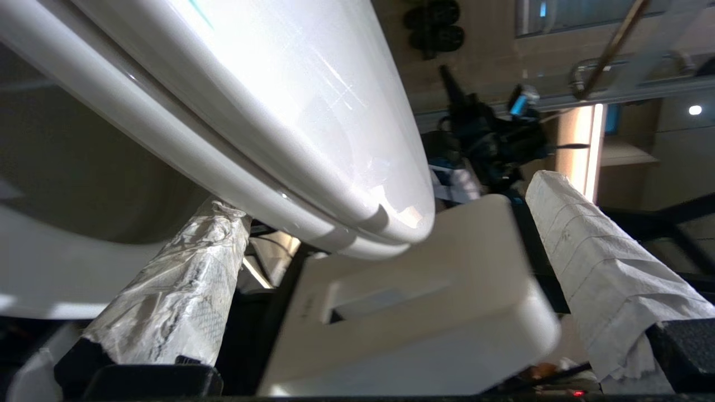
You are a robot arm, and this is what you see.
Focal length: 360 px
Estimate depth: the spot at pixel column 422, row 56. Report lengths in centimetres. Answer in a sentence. The camera sees the spot at pixel column 422, row 56 at a depth of 133.1 cm.
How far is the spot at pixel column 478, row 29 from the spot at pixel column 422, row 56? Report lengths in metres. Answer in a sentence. Measured in 3D, the distance from the spot at pixel column 478, row 29 to the spot at pixel column 422, row 56 is 0.207 m.
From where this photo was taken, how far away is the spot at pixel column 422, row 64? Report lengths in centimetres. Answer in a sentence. From where the picture was taken, the spot at pixel column 422, row 64 is about 134.5 cm away.
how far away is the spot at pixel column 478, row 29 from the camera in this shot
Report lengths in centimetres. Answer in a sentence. From where the picture was taken, the spot at pixel column 478, row 29 is about 125.6 cm away.
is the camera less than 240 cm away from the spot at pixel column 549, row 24 yes
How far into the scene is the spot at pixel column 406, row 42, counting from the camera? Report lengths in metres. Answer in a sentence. Relative to the camera, the spot at pixel column 406, row 42 sits at a depth of 1.318 m.
